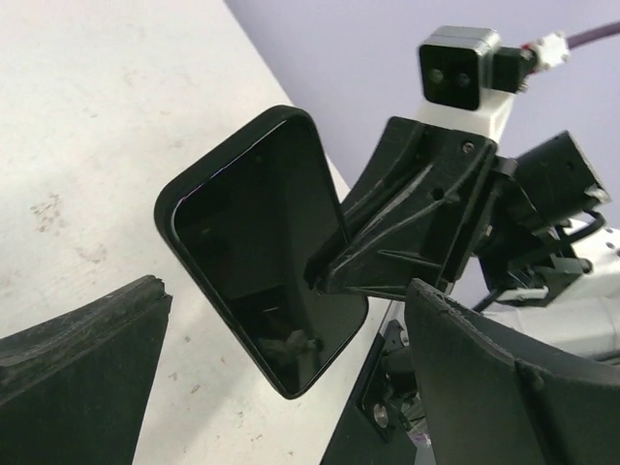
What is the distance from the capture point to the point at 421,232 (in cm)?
24.0

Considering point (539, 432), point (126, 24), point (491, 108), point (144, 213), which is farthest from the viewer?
point (126, 24)

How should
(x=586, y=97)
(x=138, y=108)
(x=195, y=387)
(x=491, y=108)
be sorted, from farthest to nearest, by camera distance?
(x=586, y=97)
(x=138, y=108)
(x=195, y=387)
(x=491, y=108)

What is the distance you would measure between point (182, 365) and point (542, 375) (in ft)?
1.138

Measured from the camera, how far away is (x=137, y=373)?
0.394ft

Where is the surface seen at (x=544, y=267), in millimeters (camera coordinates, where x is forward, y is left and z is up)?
(340, -188, -28)

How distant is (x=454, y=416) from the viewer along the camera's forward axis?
9.8 centimetres

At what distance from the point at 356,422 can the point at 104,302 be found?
458 millimetres

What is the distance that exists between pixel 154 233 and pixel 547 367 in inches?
15.14

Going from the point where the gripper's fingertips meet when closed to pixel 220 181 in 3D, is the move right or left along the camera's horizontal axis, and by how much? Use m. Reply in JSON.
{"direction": "left", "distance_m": 0.021}

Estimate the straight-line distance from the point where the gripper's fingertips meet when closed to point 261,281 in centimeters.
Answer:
3.0

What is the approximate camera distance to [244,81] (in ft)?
2.188

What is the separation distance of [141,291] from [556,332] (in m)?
0.479

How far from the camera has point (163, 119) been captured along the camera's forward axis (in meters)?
0.485

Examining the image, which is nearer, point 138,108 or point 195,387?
point 195,387

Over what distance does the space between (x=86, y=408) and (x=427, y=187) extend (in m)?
0.193

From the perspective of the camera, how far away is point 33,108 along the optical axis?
1.193 ft

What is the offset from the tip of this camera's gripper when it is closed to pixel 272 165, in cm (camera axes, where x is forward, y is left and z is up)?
(0.6, 0.4, 4.4)

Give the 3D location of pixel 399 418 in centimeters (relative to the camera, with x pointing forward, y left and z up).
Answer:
(56.1, -12.0, -25.0)

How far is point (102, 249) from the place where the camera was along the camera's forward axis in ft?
1.165

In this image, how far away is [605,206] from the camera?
0.693 m

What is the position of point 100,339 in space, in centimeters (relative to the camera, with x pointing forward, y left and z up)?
(9.8, 5.0, -2.6)

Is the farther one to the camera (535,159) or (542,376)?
(535,159)

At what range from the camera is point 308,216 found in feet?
0.597

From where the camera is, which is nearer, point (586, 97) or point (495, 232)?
point (495, 232)

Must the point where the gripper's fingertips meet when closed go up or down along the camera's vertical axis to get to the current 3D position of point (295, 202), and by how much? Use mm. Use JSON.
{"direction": "up", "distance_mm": 31}

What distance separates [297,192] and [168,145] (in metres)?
0.350
